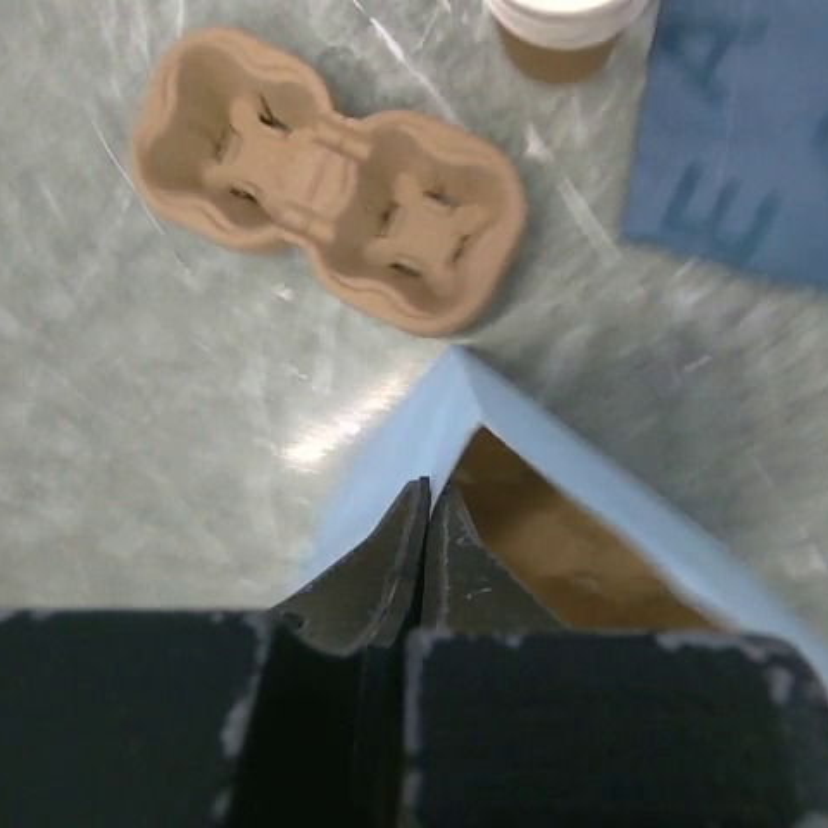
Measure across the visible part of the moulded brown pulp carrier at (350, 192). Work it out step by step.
Actual span ≈ 21.4 cm
Edge pixels: (146, 102), (510, 264)
Apparent span = √((510 - 146)² + (264 - 102)²) = 398 px
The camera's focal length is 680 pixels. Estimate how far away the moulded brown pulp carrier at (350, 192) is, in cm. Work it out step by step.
Depth = focal length · actual span / apparent span = 680 · 21.4 / 398 = 36.6 cm
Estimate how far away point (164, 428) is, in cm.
43.8
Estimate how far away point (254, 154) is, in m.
0.394
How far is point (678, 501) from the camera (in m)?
0.411
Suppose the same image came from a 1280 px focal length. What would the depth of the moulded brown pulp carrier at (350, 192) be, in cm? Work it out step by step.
Depth = focal length · actual span / apparent span = 1280 · 21.4 / 398 = 68.8 cm
